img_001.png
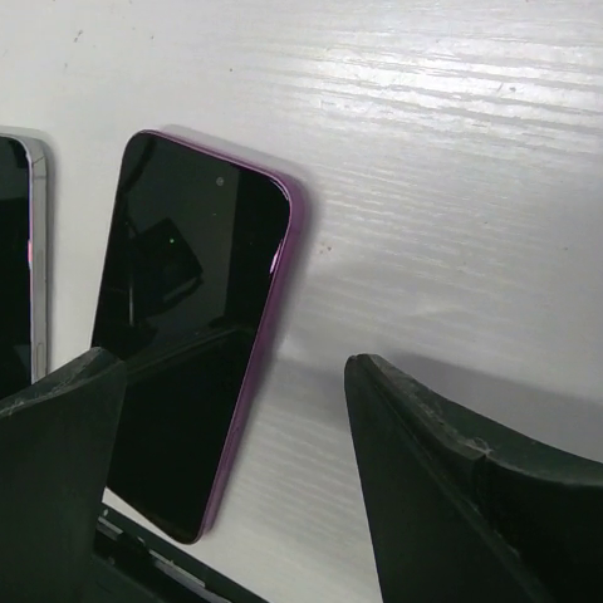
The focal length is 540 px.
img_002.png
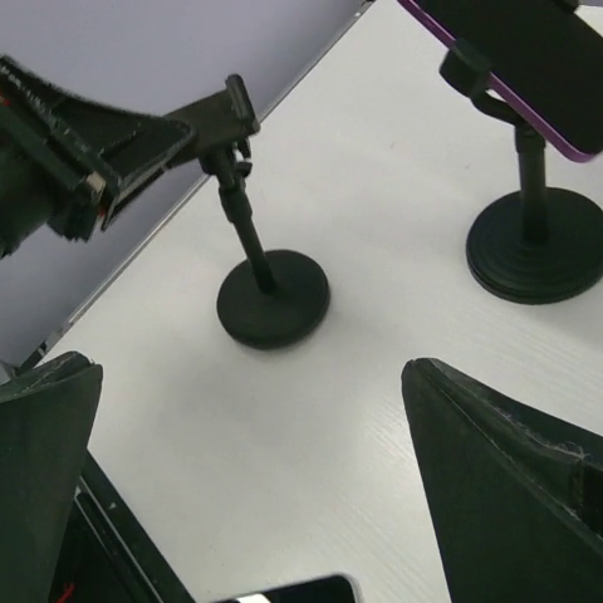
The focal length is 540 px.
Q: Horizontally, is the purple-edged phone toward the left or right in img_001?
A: Left.
